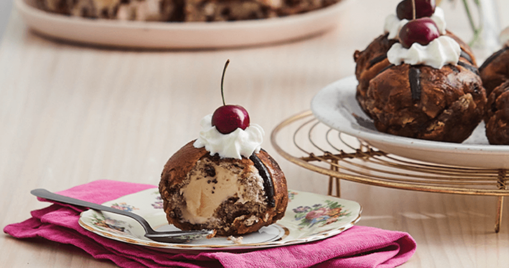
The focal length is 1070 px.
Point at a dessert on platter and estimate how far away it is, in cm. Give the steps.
Pixel: (224, 177)
Edge pixels: (206, 228), (227, 62)
Apparent size = sqrt((227 - 206)**2 + (228 - 62)**2) = 167 px
Physical size ~ 9.9 cm
Depth = focal length * physical size / apparent size = 1070 * 9.9 / 167 = 63.4 cm
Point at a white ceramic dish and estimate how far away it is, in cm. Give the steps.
Pixel: (283, 232)
Edge pixels: (79, 223), (358, 218)
Apparent size = sqrt((358 - 79)**2 + (223 - 218)**2) = 279 px
Physical size ~ 16.9 cm
Depth = focal length * physical size / apparent size = 1070 * 16.9 / 279 = 64.8 cm
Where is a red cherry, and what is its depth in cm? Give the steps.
Pixel: (229, 113)
Edge pixels: (226, 60), (232, 131)
Apparent size = sqrt((232 - 226)**2 + (131 - 60)**2) = 71 px
Physical size ~ 4.2 cm
Depth = focal length * physical size / apparent size = 1070 * 4.2 / 71 = 63.3 cm
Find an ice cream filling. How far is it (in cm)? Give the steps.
Pixel: (218, 189)
Edge pixels: (184, 199), (260, 177)
Apparent size = sqrt((260 - 184)**2 + (199 - 177)**2) = 79 px
Physical size ~ 4.7 cm
Depth = focal length * physical size / apparent size = 1070 * 4.7 / 79 = 63.7 cm
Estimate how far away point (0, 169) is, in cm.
82.8
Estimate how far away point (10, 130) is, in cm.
94.4
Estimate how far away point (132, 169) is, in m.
0.83
